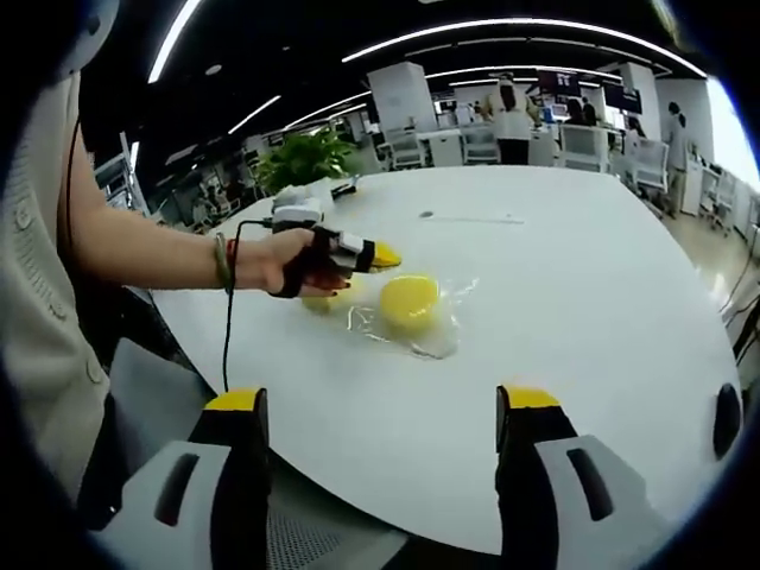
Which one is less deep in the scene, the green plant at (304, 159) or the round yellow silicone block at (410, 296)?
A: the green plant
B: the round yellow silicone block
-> B
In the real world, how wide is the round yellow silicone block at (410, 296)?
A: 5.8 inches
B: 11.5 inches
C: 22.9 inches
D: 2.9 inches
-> D
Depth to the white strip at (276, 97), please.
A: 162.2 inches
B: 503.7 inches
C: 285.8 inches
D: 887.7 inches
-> A
